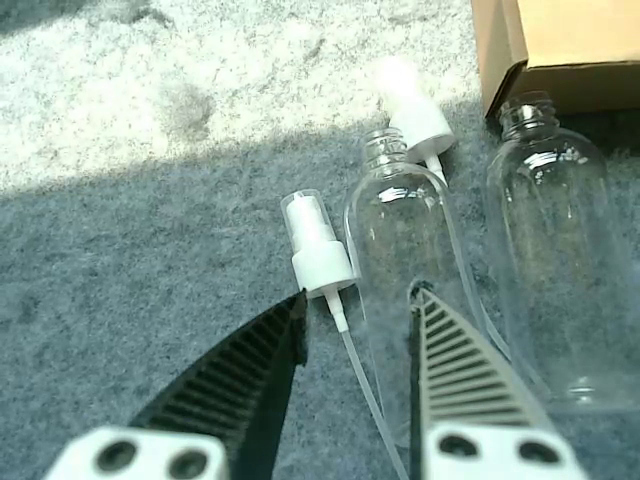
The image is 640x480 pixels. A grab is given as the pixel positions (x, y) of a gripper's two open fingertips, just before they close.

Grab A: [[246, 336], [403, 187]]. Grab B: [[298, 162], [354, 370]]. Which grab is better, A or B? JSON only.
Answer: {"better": "B", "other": "blocked"}

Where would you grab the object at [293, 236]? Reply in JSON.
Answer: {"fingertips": [[272, 278], [381, 241]]}

